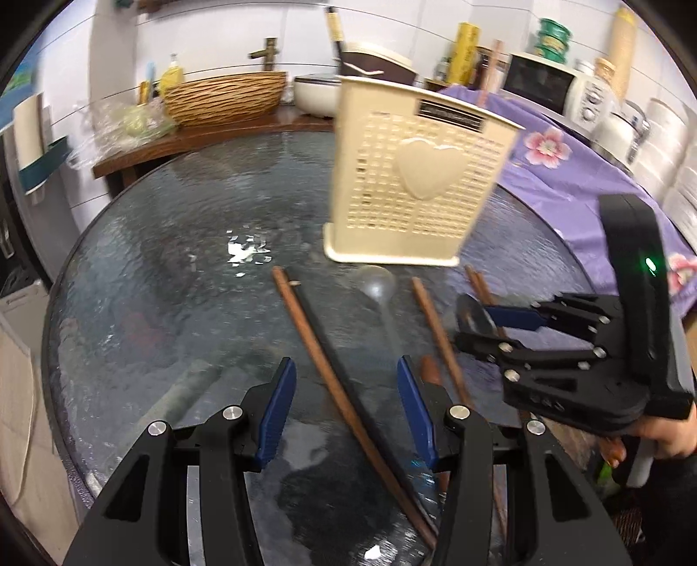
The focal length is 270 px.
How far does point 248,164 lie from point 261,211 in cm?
16.3

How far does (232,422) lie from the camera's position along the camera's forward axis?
0.222ft

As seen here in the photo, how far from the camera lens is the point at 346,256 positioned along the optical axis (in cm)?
23.5

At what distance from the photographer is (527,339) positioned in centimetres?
20.7

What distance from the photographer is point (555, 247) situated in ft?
1.140

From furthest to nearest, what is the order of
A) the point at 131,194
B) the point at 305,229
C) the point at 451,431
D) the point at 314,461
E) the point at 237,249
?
the point at 131,194, the point at 305,229, the point at 237,249, the point at 314,461, the point at 451,431

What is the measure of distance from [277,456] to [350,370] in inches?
2.88

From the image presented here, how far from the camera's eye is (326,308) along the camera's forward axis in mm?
204

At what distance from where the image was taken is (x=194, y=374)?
15.1 centimetres

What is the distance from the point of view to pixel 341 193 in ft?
0.617

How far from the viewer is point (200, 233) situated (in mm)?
247

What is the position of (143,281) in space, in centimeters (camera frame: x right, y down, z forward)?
(-18.9, -1.1, 19.5)

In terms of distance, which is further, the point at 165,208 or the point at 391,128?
the point at 165,208

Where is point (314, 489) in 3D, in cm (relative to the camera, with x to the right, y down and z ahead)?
(-1.8, 10.8, 11.7)

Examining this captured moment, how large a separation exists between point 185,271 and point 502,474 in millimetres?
297

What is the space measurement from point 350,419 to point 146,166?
30.80 inches

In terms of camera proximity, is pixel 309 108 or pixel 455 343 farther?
pixel 309 108

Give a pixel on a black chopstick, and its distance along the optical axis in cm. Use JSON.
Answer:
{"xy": [338, 366], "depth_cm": 17.2}
